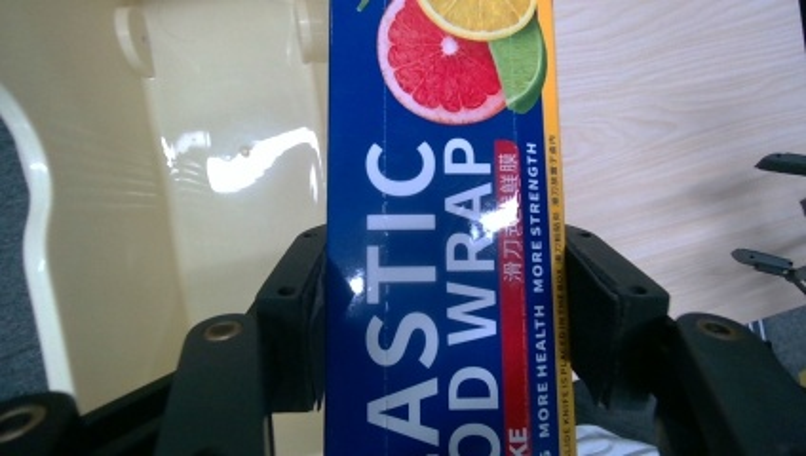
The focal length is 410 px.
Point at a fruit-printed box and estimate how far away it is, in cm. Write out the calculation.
Location: (449, 365)
Opposite edges: (329, 228), (561, 228)
Apparent span = 561 - 329 = 232 px
Physical span ≈ 5.0 cm
Distance = focal length × physical span / apparent span = 410 × 5.0 / 232 = 8.8 cm
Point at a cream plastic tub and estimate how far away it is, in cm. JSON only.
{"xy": [164, 90], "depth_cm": 34.0}
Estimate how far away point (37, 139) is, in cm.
20.3
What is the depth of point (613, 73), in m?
0.428
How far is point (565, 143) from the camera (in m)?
0.420
